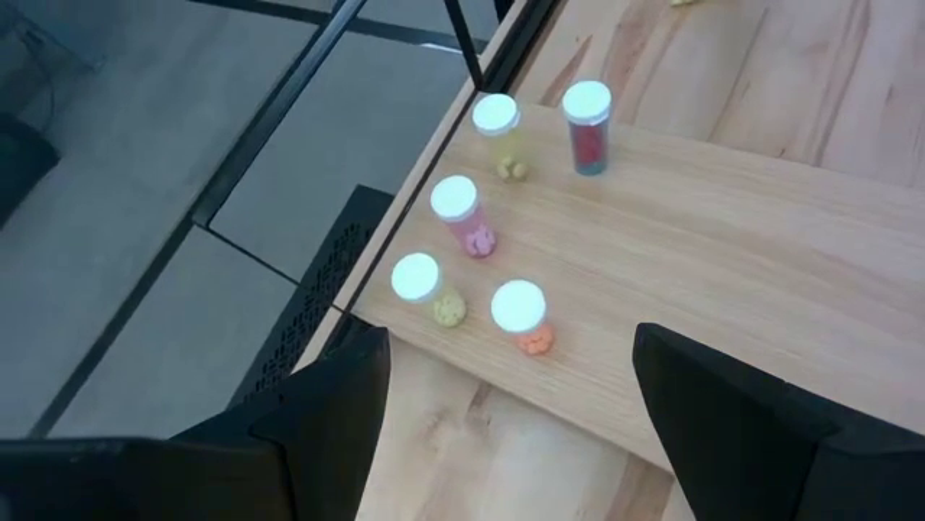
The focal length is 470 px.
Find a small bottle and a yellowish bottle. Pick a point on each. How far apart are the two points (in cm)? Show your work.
Small bottle: pixel (454, 203), depth ≈ 25.6 cm
Yellowish bottle: pixel (496, 113), depth ≈ 27.5 cm
Gap across the image ≈ 6.0 cm
Depth gap = 27.5 − 25.6 = 1.9 cm
Distance = √(gap across the image² + depth gap²) = √(6.0² + 1.9²) = 6.3 cm
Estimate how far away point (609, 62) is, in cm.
40.2
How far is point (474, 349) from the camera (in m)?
0.286
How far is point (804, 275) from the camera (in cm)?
25.3
